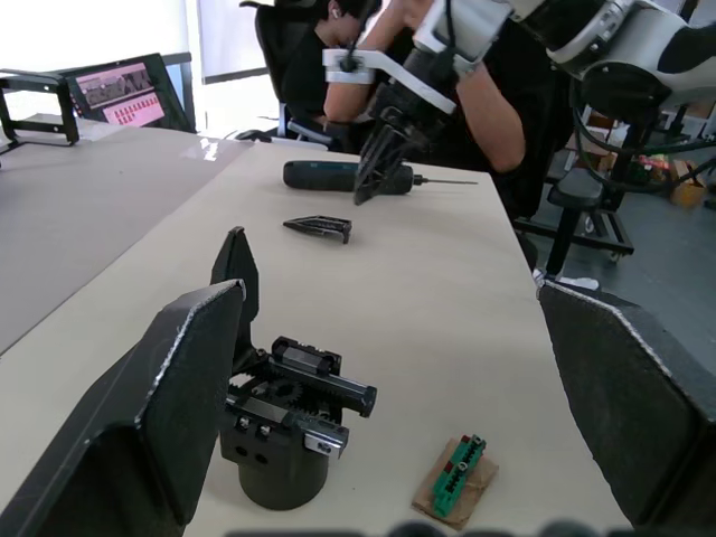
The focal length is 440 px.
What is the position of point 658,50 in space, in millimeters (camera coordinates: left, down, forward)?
(-223, -159, 322)

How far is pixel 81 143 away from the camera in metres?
0.651

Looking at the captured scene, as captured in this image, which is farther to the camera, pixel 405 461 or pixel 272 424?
pixel 405 461

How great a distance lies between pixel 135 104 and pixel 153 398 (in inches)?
42.12

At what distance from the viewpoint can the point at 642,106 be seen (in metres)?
0.345

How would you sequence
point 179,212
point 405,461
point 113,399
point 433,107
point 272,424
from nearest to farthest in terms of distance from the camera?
point 113,399 < point 272,424 < point 405,461 < point 433,107 < point 179,212

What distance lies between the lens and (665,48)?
32.1 cm

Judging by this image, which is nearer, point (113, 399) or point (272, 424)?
point (113, 399)

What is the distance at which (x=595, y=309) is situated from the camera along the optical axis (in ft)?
0.258

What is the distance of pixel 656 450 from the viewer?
0.064 meters

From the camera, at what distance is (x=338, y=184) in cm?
57.9

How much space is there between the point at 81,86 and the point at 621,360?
1.000 metres

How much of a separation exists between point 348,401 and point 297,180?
0.411 meters

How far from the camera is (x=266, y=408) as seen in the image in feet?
0.629

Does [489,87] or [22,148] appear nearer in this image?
[22,148]

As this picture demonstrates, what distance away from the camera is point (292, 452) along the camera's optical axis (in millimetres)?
187

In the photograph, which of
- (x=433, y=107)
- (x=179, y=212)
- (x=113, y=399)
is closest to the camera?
(x=113, y=399)

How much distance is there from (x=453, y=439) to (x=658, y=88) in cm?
29.8

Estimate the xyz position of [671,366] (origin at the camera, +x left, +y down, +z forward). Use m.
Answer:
(-0.046, 0.014, 0.063)

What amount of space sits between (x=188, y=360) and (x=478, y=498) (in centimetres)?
21.0

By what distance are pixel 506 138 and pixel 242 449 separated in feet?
2.583

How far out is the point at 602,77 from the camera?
1.144ft

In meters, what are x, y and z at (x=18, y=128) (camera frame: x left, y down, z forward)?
(0.477, -0.196, 0.625)
